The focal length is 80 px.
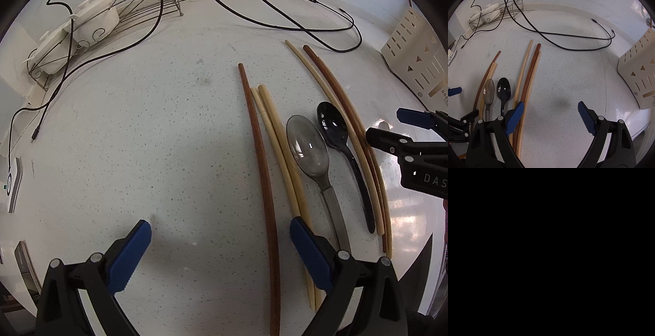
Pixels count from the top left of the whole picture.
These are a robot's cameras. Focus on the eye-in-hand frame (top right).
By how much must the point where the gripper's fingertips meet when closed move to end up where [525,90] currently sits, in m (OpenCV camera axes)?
(-0.045, -0.022, 0.002)

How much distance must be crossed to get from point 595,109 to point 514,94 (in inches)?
6.13

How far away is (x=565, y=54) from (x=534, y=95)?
4.21 inches

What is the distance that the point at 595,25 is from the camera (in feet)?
0.758

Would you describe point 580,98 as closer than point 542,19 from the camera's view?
Yes

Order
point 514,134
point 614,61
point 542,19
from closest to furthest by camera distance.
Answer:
1. point 514,134
2. point 614,61
3. point 542,19

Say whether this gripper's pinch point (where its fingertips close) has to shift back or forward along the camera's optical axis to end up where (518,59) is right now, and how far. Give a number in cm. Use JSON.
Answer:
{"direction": "forward", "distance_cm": 2.5}

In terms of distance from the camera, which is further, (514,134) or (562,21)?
(562,21)

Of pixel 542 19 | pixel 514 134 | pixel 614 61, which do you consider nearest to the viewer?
pixel 514 134

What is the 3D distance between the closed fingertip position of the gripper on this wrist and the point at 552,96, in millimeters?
12

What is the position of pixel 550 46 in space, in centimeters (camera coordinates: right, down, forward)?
(-0.1, -8.1, 16.9)

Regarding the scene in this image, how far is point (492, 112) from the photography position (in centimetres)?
11.5

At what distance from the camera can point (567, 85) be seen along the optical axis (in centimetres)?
14.2

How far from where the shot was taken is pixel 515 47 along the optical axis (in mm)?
164

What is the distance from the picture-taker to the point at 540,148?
10.3 centimetres

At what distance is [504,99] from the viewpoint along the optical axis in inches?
4.66

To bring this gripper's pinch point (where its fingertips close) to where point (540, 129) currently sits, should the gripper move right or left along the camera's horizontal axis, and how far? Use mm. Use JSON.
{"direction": "left", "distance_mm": 19}

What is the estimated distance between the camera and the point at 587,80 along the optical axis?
14.8 cm

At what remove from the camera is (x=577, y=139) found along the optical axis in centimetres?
11.1

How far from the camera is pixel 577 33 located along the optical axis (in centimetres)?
19.3

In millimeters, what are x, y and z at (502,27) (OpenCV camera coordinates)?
(-176, -198, 197)

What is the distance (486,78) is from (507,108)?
9.0 centimetres

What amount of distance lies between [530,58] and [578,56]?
107 millimetres

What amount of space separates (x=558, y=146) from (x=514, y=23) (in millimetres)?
363

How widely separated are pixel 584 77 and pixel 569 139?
12.1cm

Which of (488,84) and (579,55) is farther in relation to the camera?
(579,55)

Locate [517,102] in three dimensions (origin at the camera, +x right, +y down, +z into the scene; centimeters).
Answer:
(-5.7, 3.6, 12.6)
